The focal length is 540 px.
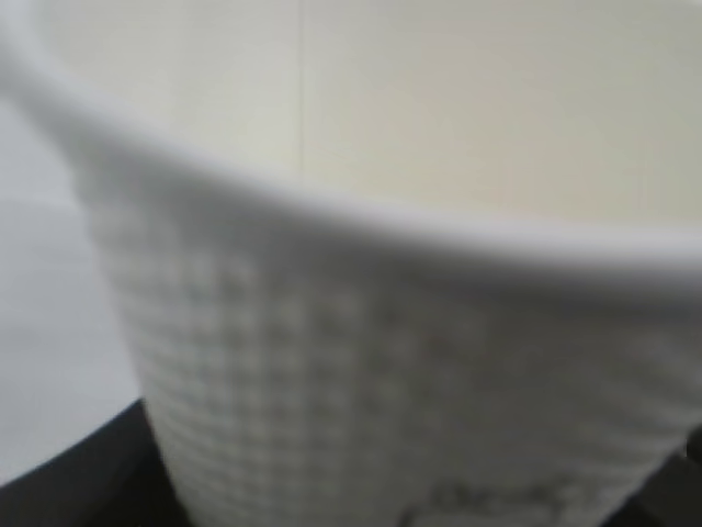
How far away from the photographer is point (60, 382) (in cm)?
22.6

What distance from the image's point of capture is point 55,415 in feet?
0.699

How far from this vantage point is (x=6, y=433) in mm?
203

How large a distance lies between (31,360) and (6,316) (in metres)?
0.032

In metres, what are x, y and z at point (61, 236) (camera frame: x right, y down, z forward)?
(-0.161, -0.005, 0.303)

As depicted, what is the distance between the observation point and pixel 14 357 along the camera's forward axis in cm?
23.2

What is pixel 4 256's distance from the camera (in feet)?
0.929

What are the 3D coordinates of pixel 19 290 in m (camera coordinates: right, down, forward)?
(-0.161, 0.022, 0.265)

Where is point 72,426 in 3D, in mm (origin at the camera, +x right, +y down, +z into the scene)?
(-107, 70, 210)

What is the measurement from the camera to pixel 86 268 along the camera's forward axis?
0.937 ft

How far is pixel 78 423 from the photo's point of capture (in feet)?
0.696

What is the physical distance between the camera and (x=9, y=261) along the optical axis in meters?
0.281

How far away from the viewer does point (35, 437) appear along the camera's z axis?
0.668 ft
